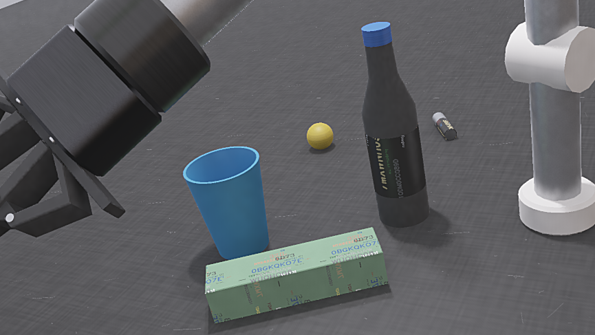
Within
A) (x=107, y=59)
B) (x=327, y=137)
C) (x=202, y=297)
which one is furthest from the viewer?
(x=327, y=137)

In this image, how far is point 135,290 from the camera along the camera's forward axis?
766 mm

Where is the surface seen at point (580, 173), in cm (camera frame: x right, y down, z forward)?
(29.1, 0.6, 68.6)

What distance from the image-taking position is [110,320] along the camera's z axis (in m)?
0.724

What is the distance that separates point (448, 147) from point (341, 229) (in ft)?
0.749

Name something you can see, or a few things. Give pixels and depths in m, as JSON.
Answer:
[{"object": "ball", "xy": [320, 135], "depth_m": 0.977}, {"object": "box", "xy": [294, 275], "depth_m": 0.666}, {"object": "battery", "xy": [444, 126], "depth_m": 0.945}, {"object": "cup", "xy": [230, 199], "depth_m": 0.731}]

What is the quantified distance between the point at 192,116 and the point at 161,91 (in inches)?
35.15

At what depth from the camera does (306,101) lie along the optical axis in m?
1.194

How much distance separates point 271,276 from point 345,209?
0.640 feet

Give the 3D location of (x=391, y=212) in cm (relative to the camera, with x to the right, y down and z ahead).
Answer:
(10.8, 5.2, 76.5)

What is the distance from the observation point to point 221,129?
1.156 m

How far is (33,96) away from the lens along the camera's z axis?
1.181 ft

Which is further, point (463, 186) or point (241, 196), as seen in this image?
point (463, 186)

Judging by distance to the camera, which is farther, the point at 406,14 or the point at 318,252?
the point at 406,14

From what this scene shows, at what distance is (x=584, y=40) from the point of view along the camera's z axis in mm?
611

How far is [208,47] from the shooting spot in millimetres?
1667

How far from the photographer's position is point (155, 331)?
2.263 feet

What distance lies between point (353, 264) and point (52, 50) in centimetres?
39.2
